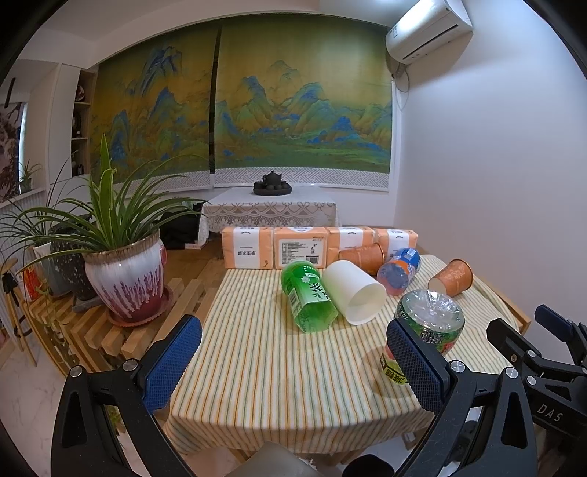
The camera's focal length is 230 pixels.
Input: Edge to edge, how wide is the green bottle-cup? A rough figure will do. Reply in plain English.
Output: The green bottle-cup is roughly 0.06 m across.
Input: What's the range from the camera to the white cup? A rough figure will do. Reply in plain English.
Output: From where the picture was taken, the white cup is about 0.31 m away.
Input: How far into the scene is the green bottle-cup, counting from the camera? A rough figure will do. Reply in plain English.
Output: From the viewpoint of this photo, the green bottle-cup is 0.31 m away.
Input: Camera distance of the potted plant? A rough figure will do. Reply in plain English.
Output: Measured from the camera, the potted plant is 0.27 m away.
